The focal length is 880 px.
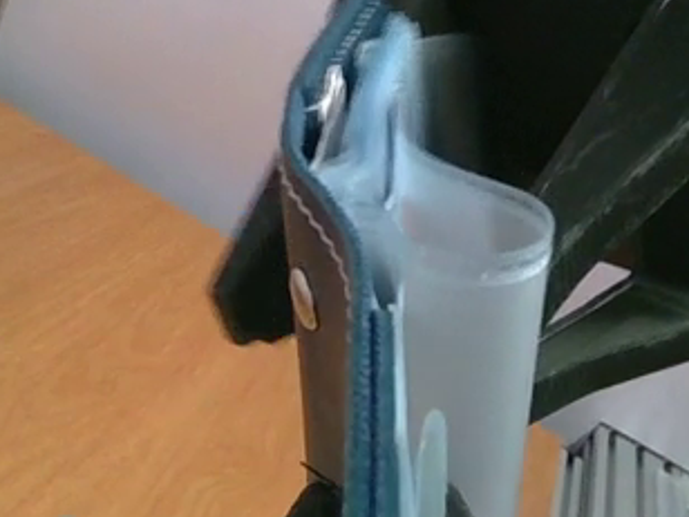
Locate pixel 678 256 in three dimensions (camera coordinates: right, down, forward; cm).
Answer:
(5.9, 0.0, 15.2)

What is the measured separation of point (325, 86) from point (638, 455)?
782 millimetres

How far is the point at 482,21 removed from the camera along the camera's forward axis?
16.6cm

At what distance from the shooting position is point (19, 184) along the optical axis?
0.747 m

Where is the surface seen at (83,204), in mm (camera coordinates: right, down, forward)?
(-225, -47, 764)

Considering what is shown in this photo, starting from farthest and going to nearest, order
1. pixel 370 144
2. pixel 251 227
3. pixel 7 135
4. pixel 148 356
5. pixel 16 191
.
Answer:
pixel 7 135 > pixel 16 191 > pixel 148 356 > pixel 251 227 > pixel 370 144

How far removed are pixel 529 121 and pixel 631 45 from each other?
43 millimetres

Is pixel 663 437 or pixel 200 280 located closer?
pixel 200 280

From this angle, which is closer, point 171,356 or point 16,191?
point 171,356

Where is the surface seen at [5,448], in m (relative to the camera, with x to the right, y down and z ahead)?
(-0.195, 0.109, 0.515)

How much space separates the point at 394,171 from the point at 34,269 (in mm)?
599

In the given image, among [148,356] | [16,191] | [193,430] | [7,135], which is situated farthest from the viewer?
[7,135]

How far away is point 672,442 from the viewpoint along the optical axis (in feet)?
2.695

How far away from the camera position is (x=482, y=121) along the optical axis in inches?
6.88

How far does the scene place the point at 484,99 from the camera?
17.4 centimetres

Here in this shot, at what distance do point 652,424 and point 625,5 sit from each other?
29.38 inches

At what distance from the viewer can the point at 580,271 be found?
12.3cm

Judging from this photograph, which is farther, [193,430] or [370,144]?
[193,430]

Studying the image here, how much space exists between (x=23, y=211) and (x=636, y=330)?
649 mm

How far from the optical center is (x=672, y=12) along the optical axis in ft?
0.431

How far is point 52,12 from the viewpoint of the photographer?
84.6cm

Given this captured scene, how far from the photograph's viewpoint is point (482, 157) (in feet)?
0.574

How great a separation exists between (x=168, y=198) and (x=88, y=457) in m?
0.384
